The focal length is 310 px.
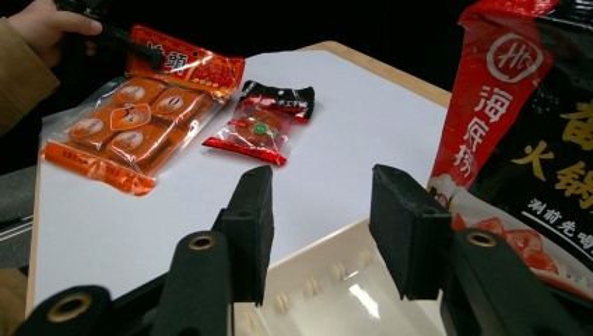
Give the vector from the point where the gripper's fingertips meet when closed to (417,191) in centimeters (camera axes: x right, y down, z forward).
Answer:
(2.5, 0.0, -2.8)

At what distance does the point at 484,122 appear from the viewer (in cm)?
17.6

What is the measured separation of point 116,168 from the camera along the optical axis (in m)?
0.353

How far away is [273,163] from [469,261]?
12.03 inches

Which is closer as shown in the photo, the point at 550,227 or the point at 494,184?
the point at 550,227

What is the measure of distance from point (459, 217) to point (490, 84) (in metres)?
0.084

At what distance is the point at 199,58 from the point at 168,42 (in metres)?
0.052

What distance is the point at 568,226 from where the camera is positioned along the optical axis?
0.141 m

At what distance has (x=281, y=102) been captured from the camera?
44.3 centimetres

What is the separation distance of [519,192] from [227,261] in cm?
16.4

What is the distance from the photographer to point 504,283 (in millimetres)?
55

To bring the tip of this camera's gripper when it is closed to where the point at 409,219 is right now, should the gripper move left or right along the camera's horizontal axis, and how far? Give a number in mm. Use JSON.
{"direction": "right", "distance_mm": 19}

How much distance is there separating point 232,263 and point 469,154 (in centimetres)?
17.4

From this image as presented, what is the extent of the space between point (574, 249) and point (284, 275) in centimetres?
15.8

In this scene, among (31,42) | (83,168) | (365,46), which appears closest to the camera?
(83,168)

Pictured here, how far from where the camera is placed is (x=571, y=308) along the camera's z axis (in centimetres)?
6.0

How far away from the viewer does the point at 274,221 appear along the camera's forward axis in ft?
0.974

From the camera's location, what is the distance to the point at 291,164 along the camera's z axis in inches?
14.14

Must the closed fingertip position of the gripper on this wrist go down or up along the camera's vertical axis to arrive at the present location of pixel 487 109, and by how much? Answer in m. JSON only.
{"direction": "up", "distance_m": 0.040}

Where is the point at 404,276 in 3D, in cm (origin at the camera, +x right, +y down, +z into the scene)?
(2.8, 2.8, 7.8)

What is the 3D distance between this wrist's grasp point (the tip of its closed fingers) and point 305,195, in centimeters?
21.0

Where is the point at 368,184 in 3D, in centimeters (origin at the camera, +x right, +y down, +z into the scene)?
(7.8, 1.8, 32.7)

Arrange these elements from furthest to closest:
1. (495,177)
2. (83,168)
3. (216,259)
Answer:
1. (83,168)
2. (495,177)
3. (216,259)

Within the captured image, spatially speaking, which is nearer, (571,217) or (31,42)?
(571,217)

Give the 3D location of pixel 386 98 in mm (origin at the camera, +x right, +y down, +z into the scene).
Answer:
(137, -104, 457)

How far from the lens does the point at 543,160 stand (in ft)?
0.486

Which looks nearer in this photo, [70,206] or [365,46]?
[70,206]
